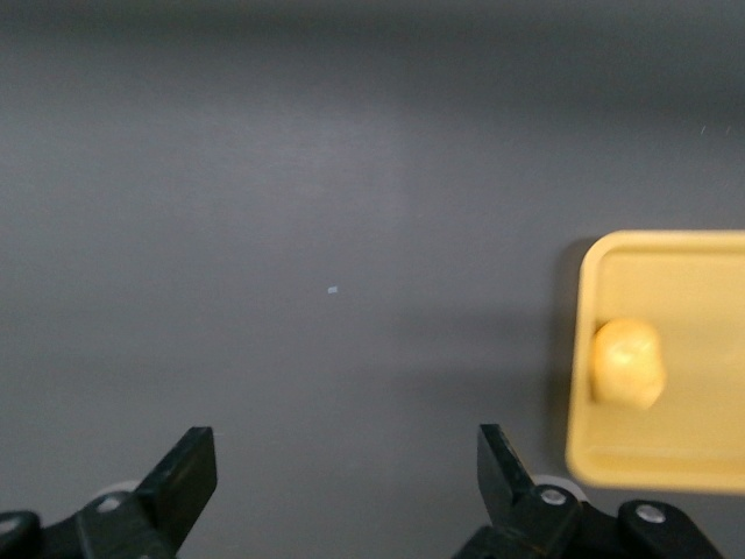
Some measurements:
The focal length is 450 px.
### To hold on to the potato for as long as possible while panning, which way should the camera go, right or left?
right

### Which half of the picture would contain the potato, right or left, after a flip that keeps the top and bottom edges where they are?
left

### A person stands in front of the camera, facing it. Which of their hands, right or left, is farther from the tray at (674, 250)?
right

